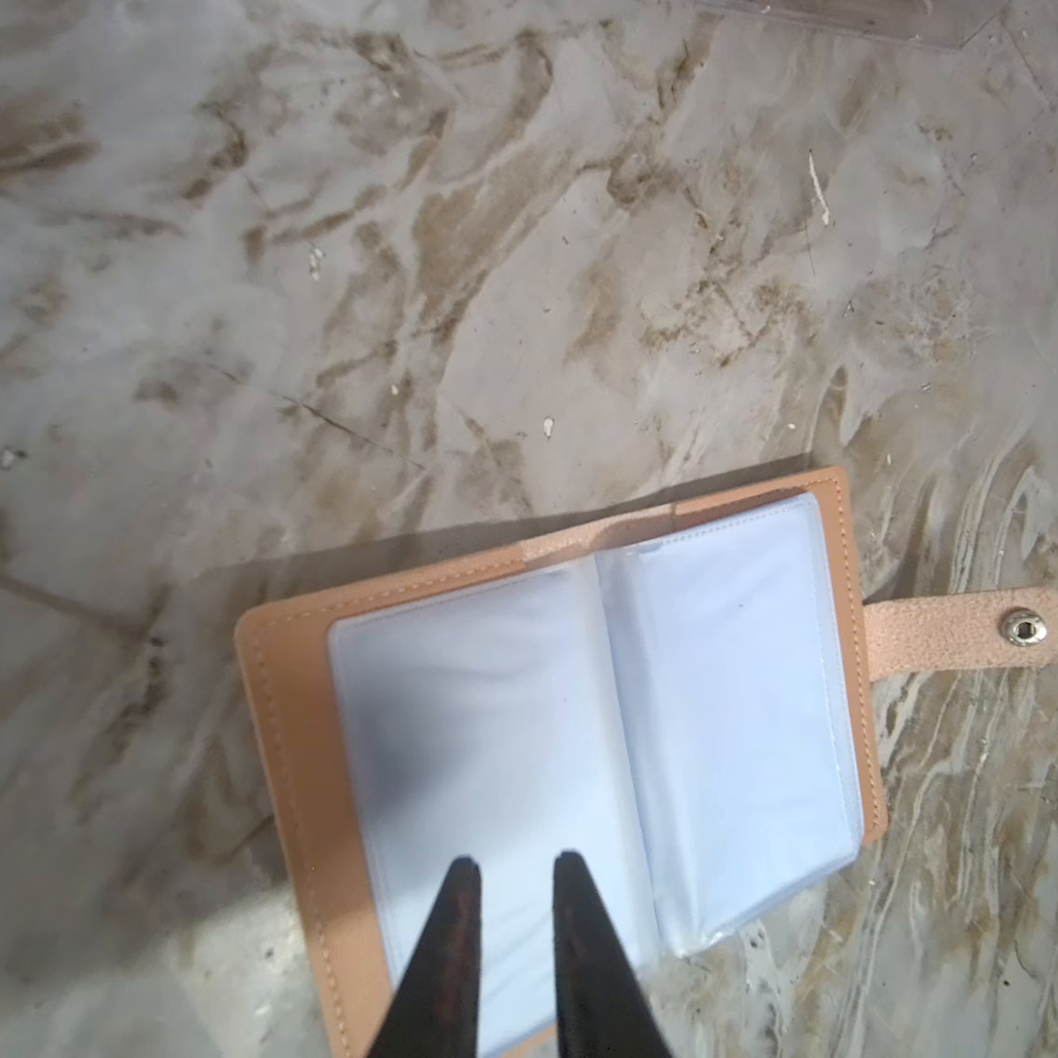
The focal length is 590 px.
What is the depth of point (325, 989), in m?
0.118
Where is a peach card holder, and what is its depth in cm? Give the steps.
Position in the image: (600, 689)
Edge pixels: (624, 514), (730, 931)
Apparent size = sqrt((730 - 624)**2 + (931 - 514)**2) = 430 px
Real size ~ 9.9 cm
Depth = focal length * real size / apparent size = 590 * 9.9 / 430 = 13.6 cm
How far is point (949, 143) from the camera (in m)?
0.191
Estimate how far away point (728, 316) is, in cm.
15.9
